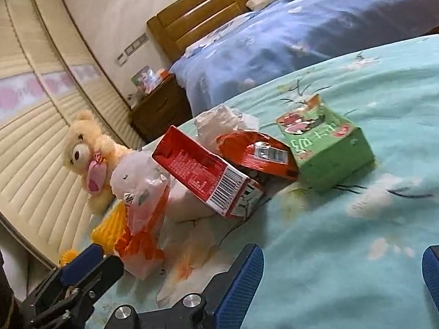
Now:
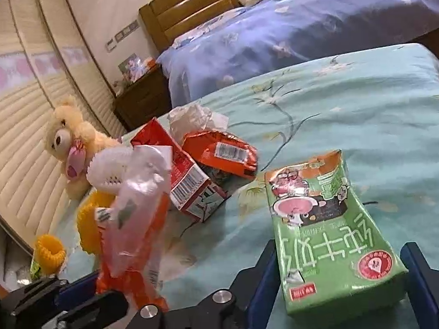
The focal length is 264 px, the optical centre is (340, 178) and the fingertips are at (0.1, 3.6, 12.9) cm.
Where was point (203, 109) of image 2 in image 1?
[233, 111]
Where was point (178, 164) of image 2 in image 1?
[210, 168]
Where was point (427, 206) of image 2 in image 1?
out of view
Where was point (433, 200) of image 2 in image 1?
out of view
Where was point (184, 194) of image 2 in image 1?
[224, 198]
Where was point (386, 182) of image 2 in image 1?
[436, 174]
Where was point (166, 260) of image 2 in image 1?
[205, 271]
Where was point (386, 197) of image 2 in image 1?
[438, 189]
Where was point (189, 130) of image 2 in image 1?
[220, 133]
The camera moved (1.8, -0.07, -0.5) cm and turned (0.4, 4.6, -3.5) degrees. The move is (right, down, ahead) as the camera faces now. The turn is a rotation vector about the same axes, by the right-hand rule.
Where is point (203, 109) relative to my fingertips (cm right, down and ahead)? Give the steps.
Same point in image 1: (233, 111)
Lens distortion: too large to triangulate
Depth ≈ 23.1 cm
Right of the camera ≈ -13.6 cm
Down from the camera ≈ -6.9 cm
Offset = (right, down, depth) - fingertips = (-13.6, -6.9, 23.1) - (0.1, 3.6, 12.9) = (-13.7, -10.5, 10.2) cm
Between the fingers? no
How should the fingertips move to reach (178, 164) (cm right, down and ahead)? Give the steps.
Same point in image 1: (210, 168)
Lens distortion: too large to triangulate
Depth ≈ 16.9 cm
Right of the camera ≈ -12.0 cm
Down from the camera ≈ -1.1 cm
Offset = (right, down, depth) - fingertips = (-12.0, -1.1, 16.9) - (0.1, 3.6, 12.9) = (-12.1, -4.7, 4.0) cm
Between the fingers? no
